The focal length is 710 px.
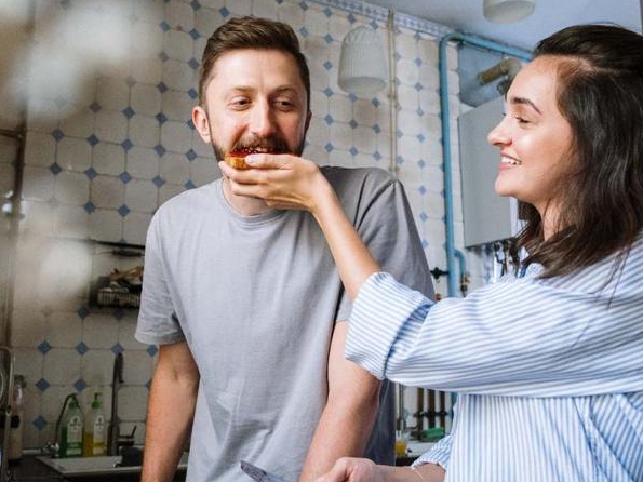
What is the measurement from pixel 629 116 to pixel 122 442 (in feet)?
8.92

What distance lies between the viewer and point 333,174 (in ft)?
4.56

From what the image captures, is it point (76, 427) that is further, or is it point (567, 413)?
point (76, 427)

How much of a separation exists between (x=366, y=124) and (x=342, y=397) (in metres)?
3.35

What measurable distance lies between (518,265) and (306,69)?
0.57 meters

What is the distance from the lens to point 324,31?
4317 mm

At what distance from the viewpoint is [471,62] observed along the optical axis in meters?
4.91

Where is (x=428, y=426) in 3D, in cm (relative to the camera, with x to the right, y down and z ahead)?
(62, 108, 416)

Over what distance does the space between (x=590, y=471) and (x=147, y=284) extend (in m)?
0.96

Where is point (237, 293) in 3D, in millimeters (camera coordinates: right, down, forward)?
(-159, 99, 1331)

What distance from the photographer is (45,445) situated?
10.2 ft

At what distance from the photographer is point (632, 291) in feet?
3.08

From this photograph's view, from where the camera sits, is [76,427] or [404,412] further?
[404,412]

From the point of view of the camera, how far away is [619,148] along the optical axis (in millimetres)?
1056

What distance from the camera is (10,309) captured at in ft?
9.93

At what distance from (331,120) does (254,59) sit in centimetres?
292

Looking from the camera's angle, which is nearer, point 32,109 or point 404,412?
point 32,109

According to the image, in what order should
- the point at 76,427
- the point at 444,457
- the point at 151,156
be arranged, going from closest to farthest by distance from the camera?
1. the point at 444,457
2. the point at 76,427
3. the point at 151,156

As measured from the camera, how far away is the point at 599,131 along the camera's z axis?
1061 millimetres

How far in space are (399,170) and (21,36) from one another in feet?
7.51

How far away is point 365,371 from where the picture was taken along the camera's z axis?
118cm

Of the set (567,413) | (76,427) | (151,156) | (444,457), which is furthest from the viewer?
(151,156)

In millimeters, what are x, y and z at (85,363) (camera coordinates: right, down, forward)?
(-1106, 576, 3273)
